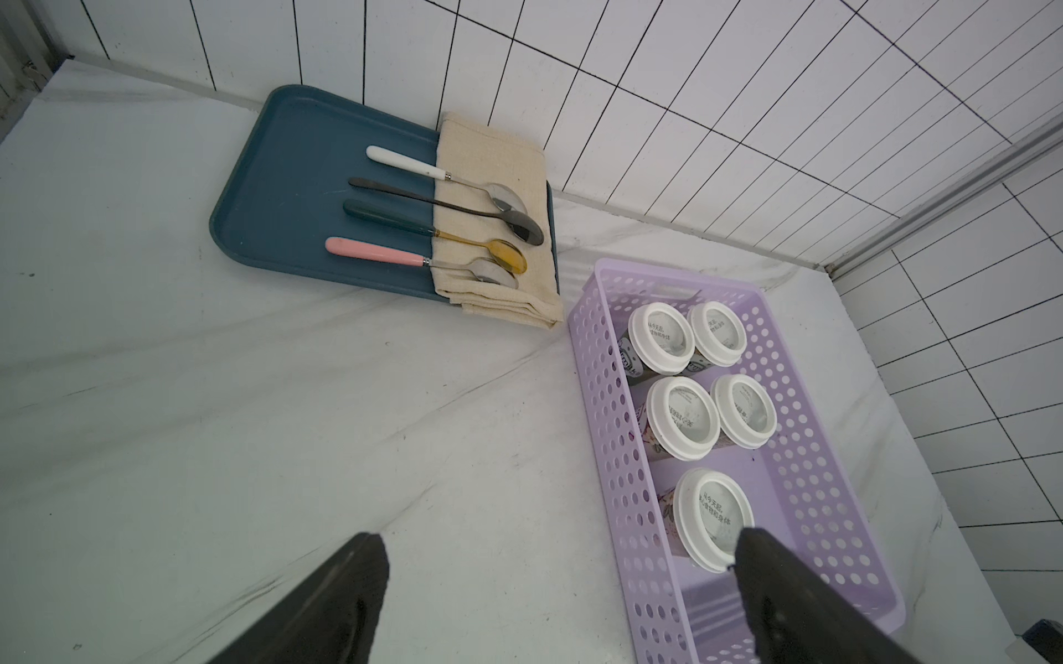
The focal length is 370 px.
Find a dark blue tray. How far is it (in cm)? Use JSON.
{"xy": [278, 213], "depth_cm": 33.4}
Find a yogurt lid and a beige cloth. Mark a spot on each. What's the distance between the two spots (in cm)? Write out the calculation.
Yogurt lid: at (717, 328), depth ≈ 41.5 cm
Beige cloth: at (481, 153), depth ≈ 44.6 cm
Offset across the image ≈ 33.2 cm
Depth offset = 44.6 - 41.5 = 3.1 cm
Straight-line distance = √(offset across the image² + depth offset²) = √(33.2² + 3.1²) = 33.3 cm
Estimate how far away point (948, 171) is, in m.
0.621
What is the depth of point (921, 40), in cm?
43.9
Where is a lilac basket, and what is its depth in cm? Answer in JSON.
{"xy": [828, 547], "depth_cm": 38.3}
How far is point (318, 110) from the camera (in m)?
0.402
